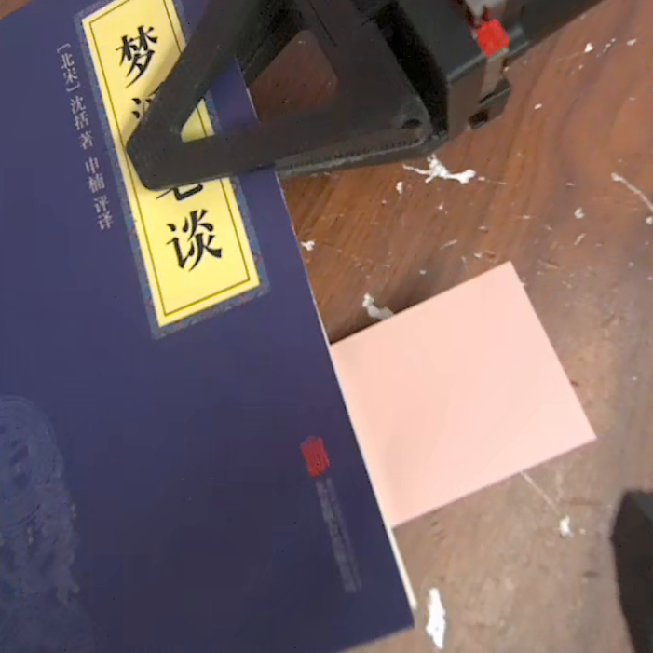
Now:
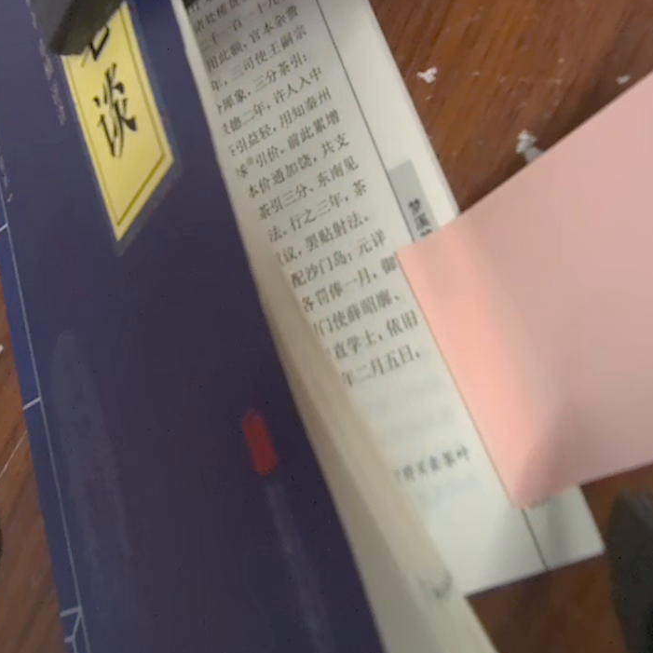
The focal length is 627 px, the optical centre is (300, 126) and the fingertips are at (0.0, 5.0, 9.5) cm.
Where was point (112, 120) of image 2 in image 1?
[189, 244]
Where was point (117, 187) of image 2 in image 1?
[177, 289]
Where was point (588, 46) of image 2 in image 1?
[405, 248]
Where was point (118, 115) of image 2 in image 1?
[200, 243]
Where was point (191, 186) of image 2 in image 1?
[273, 307]
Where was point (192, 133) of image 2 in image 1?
[288, 276]
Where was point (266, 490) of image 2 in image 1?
[314, 483]
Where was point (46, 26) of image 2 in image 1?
[135, 164]
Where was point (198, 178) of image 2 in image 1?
[286, 304]
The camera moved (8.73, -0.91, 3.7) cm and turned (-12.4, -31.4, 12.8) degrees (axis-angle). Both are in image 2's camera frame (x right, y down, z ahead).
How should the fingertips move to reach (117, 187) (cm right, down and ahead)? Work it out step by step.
Same point in image 1: (177, 289)
Lens distortion: small
With the camera's turn undone = (177, 289) rotated by (12.4, 31.4, -12.8) degrees = (554, 136)
Disparity in x = 554 - 117 = 437 px
Pixels from centre = 554 - 300 = 254 px
Depth = (focal length * move right - pixels from centre * move ahead) / disparity = (627 * 8.73 - 254 * 3.7) / 437 = (5473.71 - 939.8) / 437 = 4533.91 / 437 = 10.4 cm
Right of the camera = (x - centre x) * depth / focal length = (117 - 300) * 10.4 / 627 = -3.0 cm
Down from the camera = (y - centre y) * depth / focal length = (187 - 126) * 10.4 / 627 = 1.0 cm
Offset = (right, down, depth) - fingertips = (-3.0, 1.0, 10.4) - (0.0, 5.0, 9.5) = (-3.0, -4.0, 0.9) cm
Between the fingers? no
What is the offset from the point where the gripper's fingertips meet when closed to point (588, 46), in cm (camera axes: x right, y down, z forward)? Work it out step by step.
Same point in image 1: (405, 248)
Lens distortion: small
With the camera's turn undone = (405, 248) rotated by (12.4, 31.4, -12.8) degrees = (854, 43)
Disparity in x = 854 - 588 = 266 px
Pixels from centre = 854 - 300 = 554 px
Depth = (focal length * move right - pixels from centre * move ahead) / disparity = (627 * 8.73 - 554 * 3.7) / 266 = (5473.71 - 2049.8) / 266 = 3423.91 / 266 = 12.9 cm
Right of the camera = (x - centre x) * depth / focal length = (588 - 300) * 12.9 / 627 = 5.9 cm
Down from the camera = (y - centre y) * depth / focal length = (46 - 126) * 12.9 / 627 = -1.6 cm
Offset = (right, down, depth) - fingertips = (5.9, -1.6, 12.9) - (0.0, 5.0, 9.5) = (5.9, -6.6, 3.4) cm
Between the fingers? no
